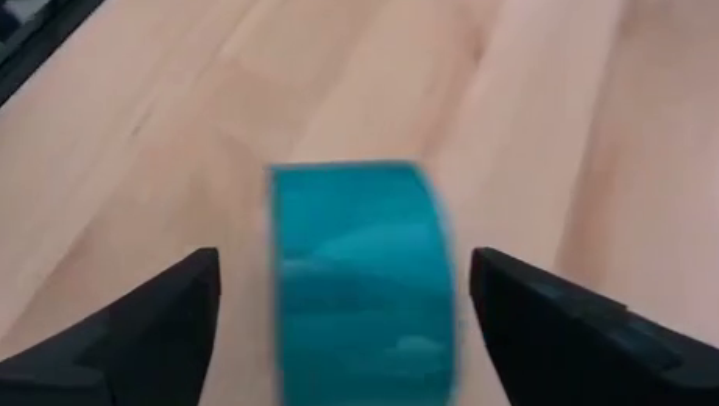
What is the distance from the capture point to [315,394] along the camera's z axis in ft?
0.297

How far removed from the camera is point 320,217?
91 millimetres

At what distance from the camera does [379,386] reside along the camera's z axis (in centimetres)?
9.2

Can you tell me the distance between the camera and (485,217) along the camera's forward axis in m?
0.169

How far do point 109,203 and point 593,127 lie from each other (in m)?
0.170

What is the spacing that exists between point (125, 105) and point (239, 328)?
0.296ft

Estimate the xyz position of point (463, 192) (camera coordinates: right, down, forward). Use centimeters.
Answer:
(3.4, -0.4, 17.2)

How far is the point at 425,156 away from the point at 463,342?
0.062m

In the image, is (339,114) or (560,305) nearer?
(560,305)

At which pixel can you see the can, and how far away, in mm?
(359, 292), 87 mm

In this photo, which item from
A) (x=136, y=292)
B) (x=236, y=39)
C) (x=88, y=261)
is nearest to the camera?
(x=136, y=292)

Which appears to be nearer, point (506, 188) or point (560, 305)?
point (560, 305)

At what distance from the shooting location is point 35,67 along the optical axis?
0.173m

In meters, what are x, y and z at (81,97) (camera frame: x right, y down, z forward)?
(-0.100, -0.038, 0.171)

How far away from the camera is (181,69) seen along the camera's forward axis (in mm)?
181

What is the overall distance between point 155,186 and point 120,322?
0.099m

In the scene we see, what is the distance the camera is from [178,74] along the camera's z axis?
180 millimetres

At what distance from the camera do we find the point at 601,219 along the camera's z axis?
0.174 metres
